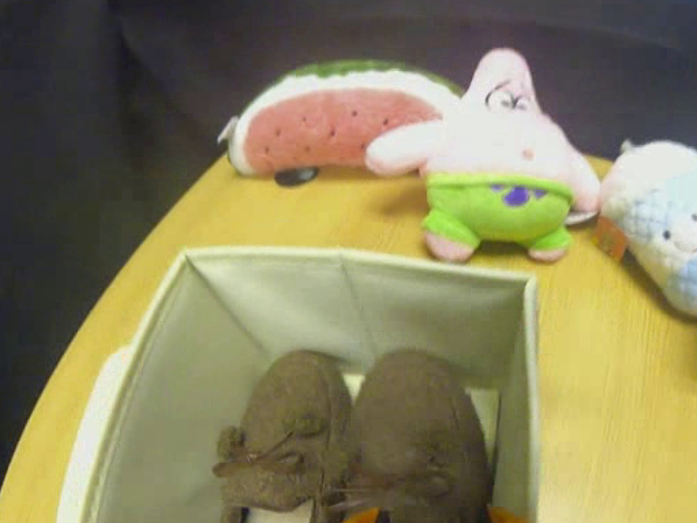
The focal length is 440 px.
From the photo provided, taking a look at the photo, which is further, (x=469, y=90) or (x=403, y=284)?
(x=469, y=90)

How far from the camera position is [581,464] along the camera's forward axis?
239mm

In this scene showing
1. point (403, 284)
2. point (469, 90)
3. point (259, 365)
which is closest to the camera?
point (403, 284)

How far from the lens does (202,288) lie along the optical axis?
0.242 metres

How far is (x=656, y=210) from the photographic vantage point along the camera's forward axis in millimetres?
295

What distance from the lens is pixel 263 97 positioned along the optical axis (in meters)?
0.497

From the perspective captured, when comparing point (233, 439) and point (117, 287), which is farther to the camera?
point (117, 287)

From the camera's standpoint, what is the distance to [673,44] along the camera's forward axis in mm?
304

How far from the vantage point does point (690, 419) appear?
23.8 cm

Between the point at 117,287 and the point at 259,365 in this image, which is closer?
the point at 259,365

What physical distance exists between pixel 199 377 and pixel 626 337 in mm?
324

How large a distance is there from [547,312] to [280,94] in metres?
0.397

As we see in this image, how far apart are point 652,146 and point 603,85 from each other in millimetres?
116

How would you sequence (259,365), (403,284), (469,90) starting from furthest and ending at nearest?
(469,90) > (259,365) > (403,284)

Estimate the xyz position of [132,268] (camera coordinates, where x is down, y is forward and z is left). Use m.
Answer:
(-0.001, 0.493, 0.266)

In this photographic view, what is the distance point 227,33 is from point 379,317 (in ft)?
1.723

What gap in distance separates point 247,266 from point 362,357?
0.102 metres

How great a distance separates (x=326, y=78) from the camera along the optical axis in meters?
0.463

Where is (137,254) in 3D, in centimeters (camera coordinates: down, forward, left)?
(-2.0, 51.2, 27.0)

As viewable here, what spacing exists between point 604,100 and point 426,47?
21.1cm

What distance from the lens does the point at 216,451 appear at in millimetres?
236

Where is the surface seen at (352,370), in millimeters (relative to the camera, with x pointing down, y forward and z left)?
(84, 291, -2)

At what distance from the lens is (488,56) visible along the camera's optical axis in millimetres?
422
